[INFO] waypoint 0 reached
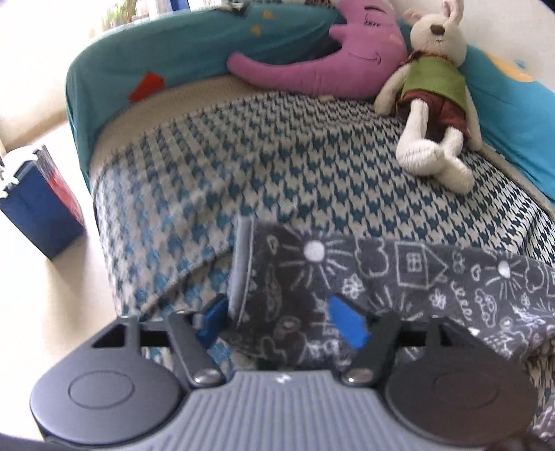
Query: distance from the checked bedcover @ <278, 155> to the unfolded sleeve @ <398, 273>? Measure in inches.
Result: 6.2
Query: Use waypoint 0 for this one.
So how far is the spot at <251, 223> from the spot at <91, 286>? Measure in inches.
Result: 29.2
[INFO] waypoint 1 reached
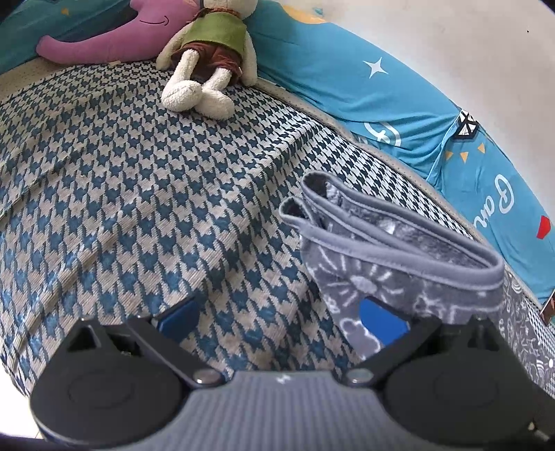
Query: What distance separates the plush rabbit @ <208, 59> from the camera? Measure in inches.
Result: 12.0
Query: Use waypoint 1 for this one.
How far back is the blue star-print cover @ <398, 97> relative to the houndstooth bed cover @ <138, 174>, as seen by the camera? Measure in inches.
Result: 6.6
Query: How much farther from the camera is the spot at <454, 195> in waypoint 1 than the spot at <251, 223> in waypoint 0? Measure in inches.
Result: 10.1
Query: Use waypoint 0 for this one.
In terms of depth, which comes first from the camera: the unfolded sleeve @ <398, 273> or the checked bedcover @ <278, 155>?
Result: unfolded sleeve
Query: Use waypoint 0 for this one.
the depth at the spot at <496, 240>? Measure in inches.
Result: 7.8
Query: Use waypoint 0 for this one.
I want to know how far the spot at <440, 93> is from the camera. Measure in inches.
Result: 10.0
